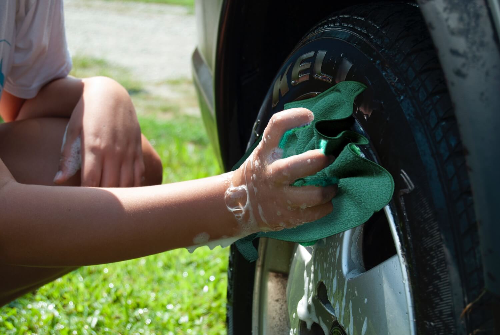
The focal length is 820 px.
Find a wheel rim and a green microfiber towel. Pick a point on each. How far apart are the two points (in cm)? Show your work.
Wheel rim: pixel (330, 288), depth ≈ 120.8 cm
Green microfiber towel: pixel (343, 171), depth ≈ 107.4 cm
Offset across the image ≈ 17.2 cm
Depth offset = 120.8 - 107.4 = 13.4 cm
Total distance = √(offset across the image² + depth offset²) = √(17.2² + 13.4²) = 21.8 cm
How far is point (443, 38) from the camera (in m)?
0.938
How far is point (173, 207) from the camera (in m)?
1.137
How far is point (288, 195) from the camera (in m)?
1.089
